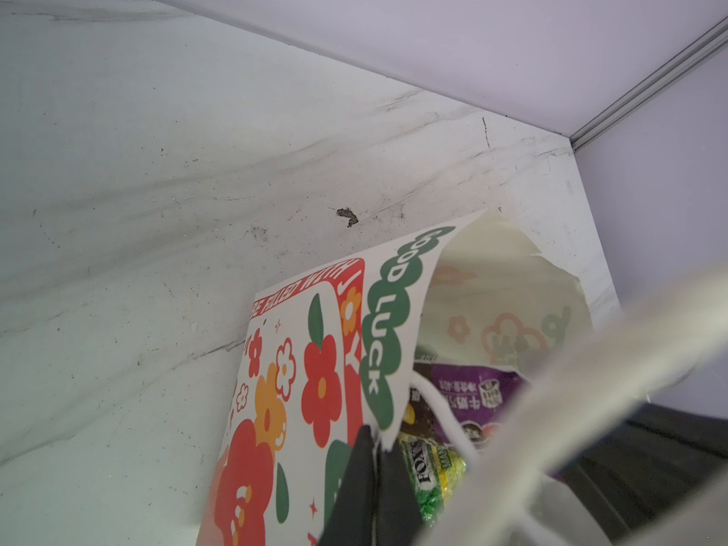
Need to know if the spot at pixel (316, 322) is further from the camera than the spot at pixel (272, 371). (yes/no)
no
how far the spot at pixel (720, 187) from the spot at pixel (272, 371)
Best guess: 803 mm.
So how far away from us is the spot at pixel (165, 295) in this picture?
The spot at pixel (165, 295) sits about 331 mm away.
